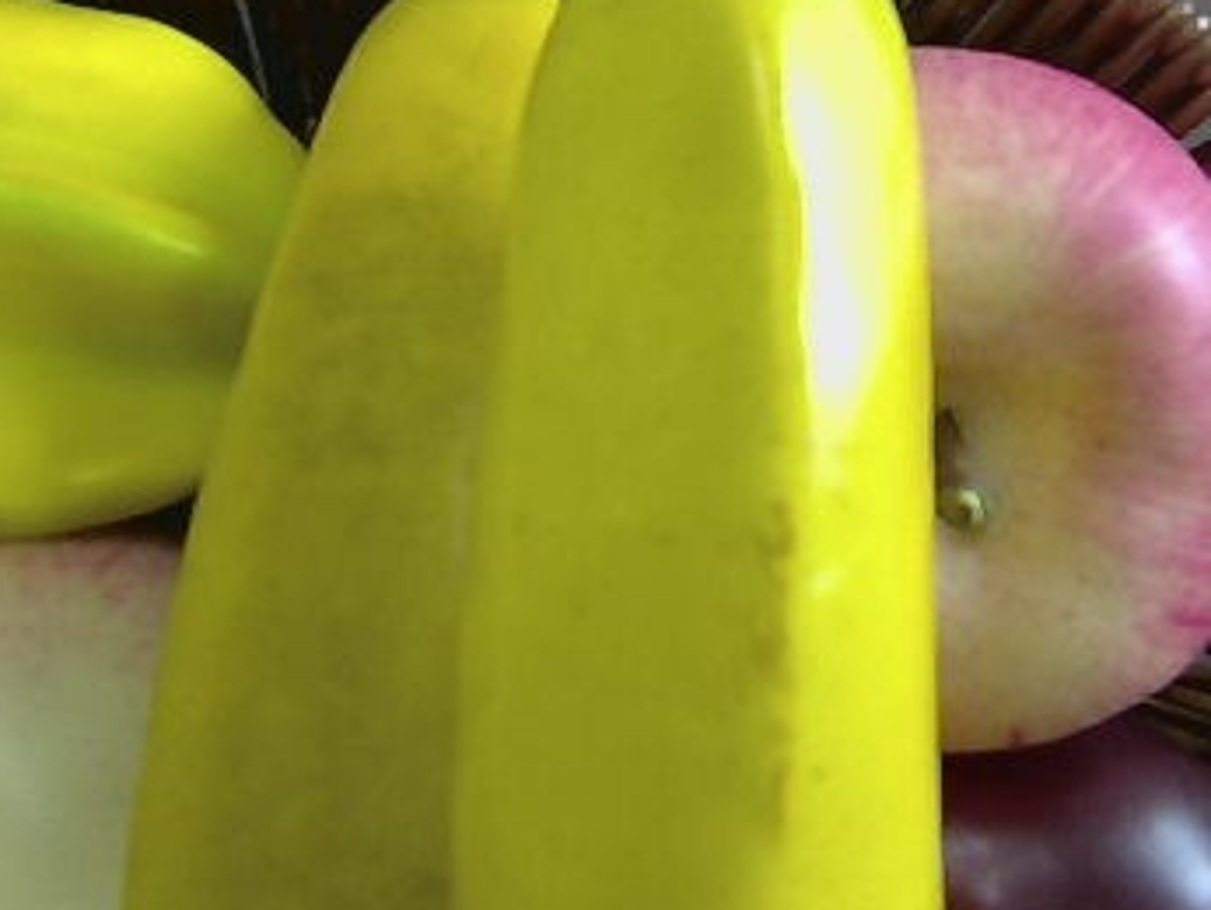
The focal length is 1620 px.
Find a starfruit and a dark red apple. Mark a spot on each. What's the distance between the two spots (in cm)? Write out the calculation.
Starfruit: at (19, 274), depth ≈ 18.8 cm
Dark red apple: at (1107, 904), depth ≈ 18.8 cm
Difference across the image ≈ 14.6 cm
Depth difference = 18.8 - 18.8 = 0.0 cm
Total distance = √(difference across the image² + depth difference²) = √(14.6² + 0.0²) = 14.6 cm
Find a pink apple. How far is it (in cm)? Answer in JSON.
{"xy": [1093, 449], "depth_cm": 16.9}
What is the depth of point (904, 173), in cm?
14.5
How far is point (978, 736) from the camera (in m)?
0.178
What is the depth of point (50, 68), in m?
0.205
